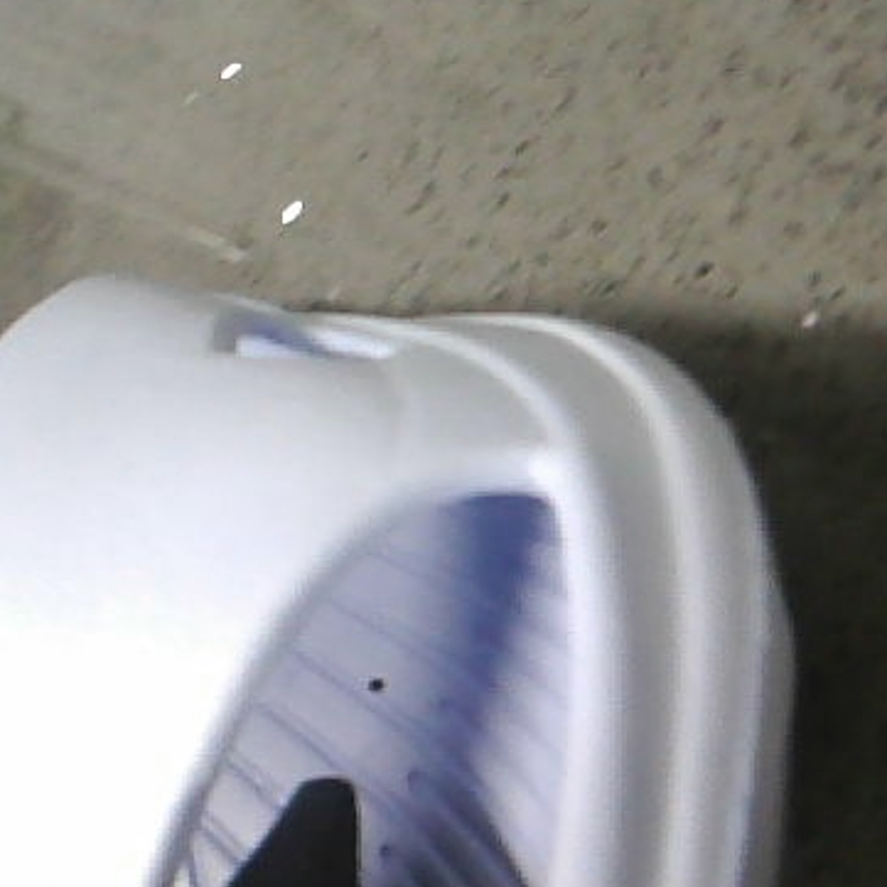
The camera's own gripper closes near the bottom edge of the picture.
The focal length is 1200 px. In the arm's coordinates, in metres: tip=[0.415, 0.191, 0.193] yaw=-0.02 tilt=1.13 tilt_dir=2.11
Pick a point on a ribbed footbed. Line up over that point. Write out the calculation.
Ribbed footbed: pixel (416, 689)
Going straight down, the gripper lands at: (485, 856)
Error right in the image ≈ -0.007 m
Error up in the image ≈ 0.019 m
Image right, in the arm's axes = (cos(yaw), sin(yaw)) = (cos(-0.02), sin(-0.02)) = (1.000, -0.020)
Image up, in the arm's axes = (-sin(yaw), cos(yaw)) = (0.020, 1.000)
Move = error right × image right + error up × image up = -0.007 × (1.000, -0.020) + 0.019 × (0.020, 1.000) = (-0.007, 0.019) m
Goal = tip + move = (0.415, 0.191) + (-0.007, 0.019) = (0.408, 0.210) m
Length of the move = √((-0.007)² + 0.019²) = 0.02025 m
Lined up already (within 0.02 m)? 0.02025 ≥ 0.02, so no
